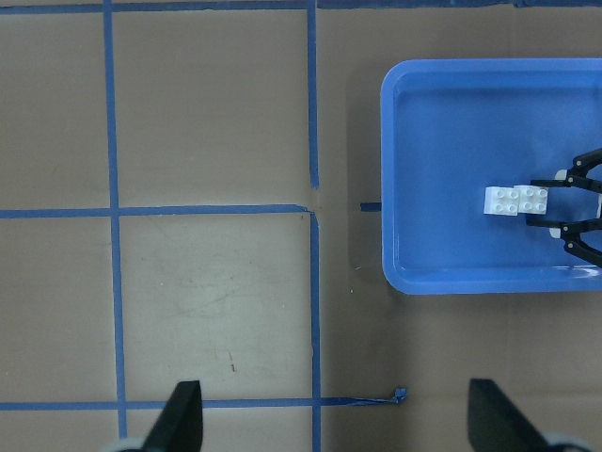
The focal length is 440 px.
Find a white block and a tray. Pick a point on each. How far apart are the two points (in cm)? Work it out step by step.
White block: pixel (500, 198), depth ≈ 50.5 cm
Tray: pixel (468, 124), depth ≈ 51.9 cm
Gap in the image plane ≈ 9.4 cm
Depth gap = 51.9 - 50.5 = 1.4 cm
Straight-line distance = sqrt(gap in the image plane^2 + depth gap^2) = sqrt(9.4^2 + 1.4^2) = 9.5 cm
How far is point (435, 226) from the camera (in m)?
0.526
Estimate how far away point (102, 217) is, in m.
0.522
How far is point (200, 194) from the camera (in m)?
0.522
